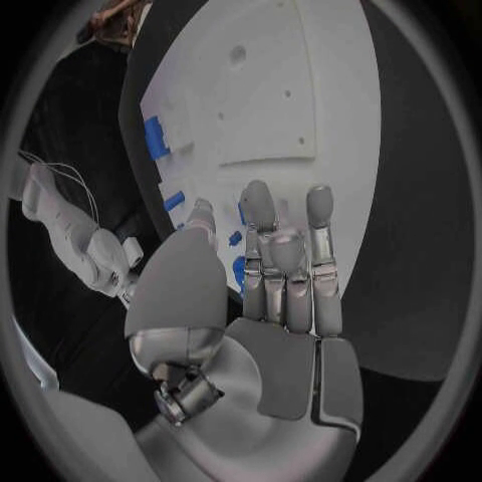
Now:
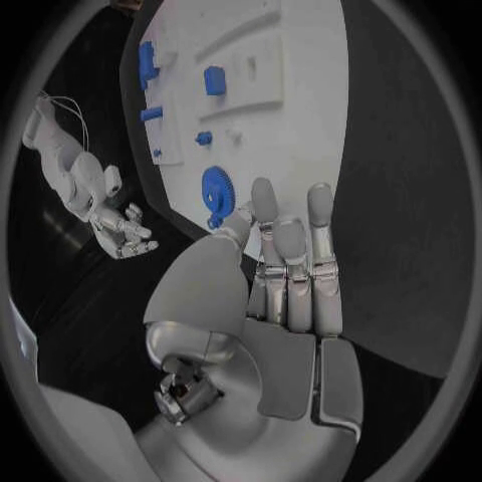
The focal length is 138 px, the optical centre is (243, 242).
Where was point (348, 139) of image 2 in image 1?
[360, 262]
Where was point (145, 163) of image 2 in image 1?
[160, 219]
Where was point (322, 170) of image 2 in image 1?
[338, 280]
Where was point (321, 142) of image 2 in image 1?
[340, 264]
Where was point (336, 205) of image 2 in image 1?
[346, 297]
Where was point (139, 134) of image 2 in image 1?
[151, 192]
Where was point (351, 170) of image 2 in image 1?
[359, 279]
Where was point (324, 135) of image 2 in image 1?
[343, 261]
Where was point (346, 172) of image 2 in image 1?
[356, 280]
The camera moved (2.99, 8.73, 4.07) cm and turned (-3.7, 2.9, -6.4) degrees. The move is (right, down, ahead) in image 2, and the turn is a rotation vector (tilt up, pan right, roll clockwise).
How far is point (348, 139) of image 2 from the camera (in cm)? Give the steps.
Match in image 1: (360, 262)
Lens distortion: too large to triangulate
Depth ≈ 7.7 cm
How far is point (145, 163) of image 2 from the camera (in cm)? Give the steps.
Match in image 1: (160, 219)
Lens distortion: too large to triangulate
Depth ≈ 35.8 cm
